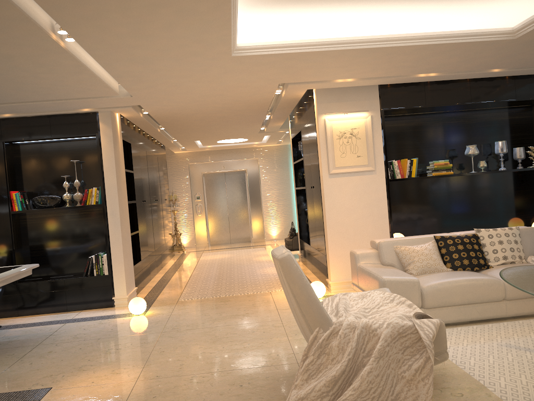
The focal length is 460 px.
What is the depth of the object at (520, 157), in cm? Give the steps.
Endpoints: (518, 147), (520, 168)
Actual size ≈ 31.1 cm
Size in the image = √((520 − 518)² + (168 − 147)²) = 21 px
Distance from the camera = focal length × actual size ÷ size in the image = 460 × 31.1 ÷ 21 = 681.2 cm
